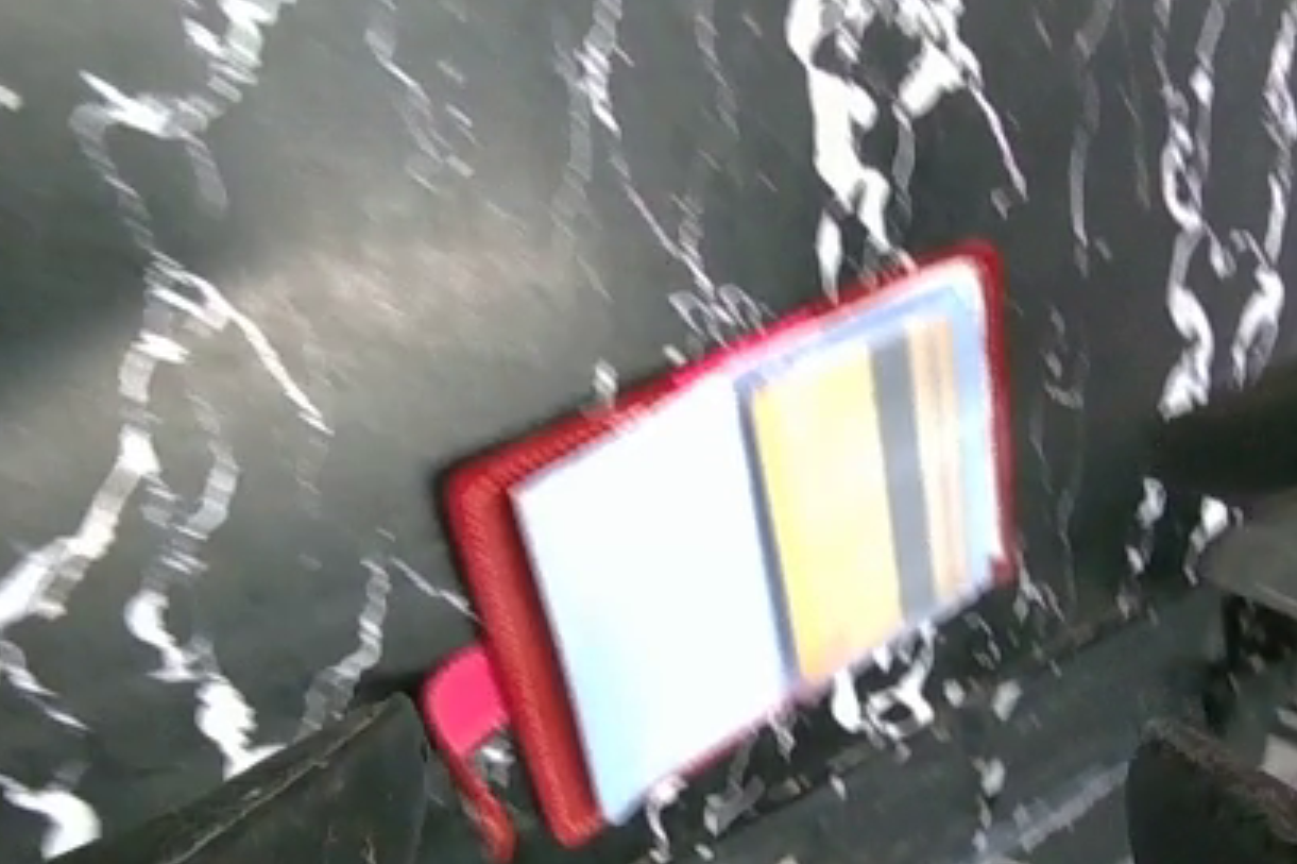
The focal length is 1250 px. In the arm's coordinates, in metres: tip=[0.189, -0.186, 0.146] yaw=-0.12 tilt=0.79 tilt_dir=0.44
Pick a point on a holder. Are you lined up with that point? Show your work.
Holder: at (495, 610)
Going straight down, the gripper lands at: (336, 412)
Error right in the image ≈ 0.023 m
Error up in the image ≈ -0.049 m
Image right, in the arm's axes = (cos(yaw), sin(yaw)) = (cos(-0.12), sin(-0.12)) = (0.993, -0.120)
Image up, in the arm's axes = (-sin(yaw), cos(yaw)) = (0.120, 0.993)
Move = error right × image right + error up × image up = 0.023 × (0.993, -0.120) + (-0.049) × (0.120, 0.993) = (0.017, -0.051) m
New position = tip + move = (0.189, -0.186) + (0.017, -0.051) = (0.206, -0.237) m
Length of the move = √(0.017² + (-0.051)²) = 0.054 m
Lined up (within 0.02 m)? 0.054 ≥ 0.02, so no
